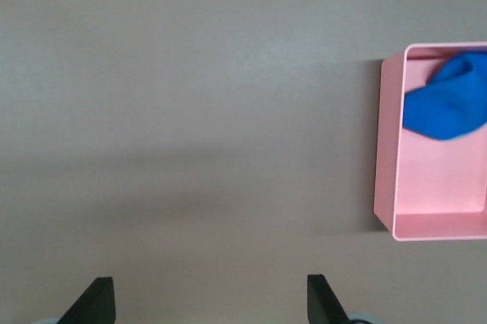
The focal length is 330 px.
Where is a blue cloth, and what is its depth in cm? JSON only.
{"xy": [461, 99], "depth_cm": 55.8}
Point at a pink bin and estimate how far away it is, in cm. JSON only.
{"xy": [438, 188], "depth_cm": 64.4}
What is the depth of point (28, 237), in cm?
66.7
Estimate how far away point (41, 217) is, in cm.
65.9
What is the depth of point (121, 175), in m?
0.64
